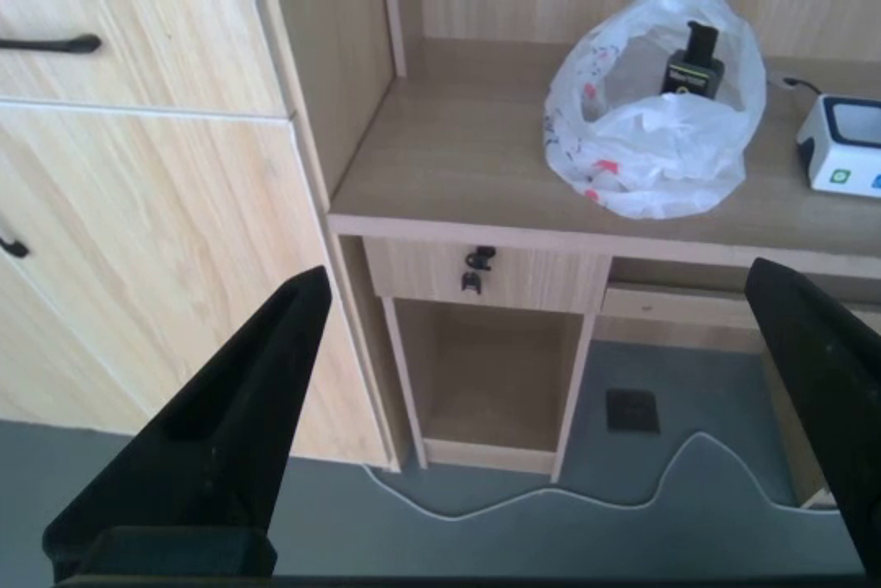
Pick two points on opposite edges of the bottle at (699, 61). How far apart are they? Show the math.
True size ≈ 5.6 cm
Endpoints: (673, 55), (723, 68)
Size in pixels = √((723 − 673)² + (68 − 55)²) = 52 px
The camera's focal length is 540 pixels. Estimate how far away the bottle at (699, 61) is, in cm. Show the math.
Distance from the camera = focal length × true size ÷ size in pixels = 540 × 5.6 ÷ 52 = 58.2 cm
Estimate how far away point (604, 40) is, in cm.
62.0
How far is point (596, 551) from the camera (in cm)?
93.1
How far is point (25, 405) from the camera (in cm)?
94.0
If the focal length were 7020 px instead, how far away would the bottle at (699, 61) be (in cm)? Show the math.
Distance from the camera = focal length × true size ÷ size in pixels = 7020 × 5.6 ÷ 52 = 756.0 cm
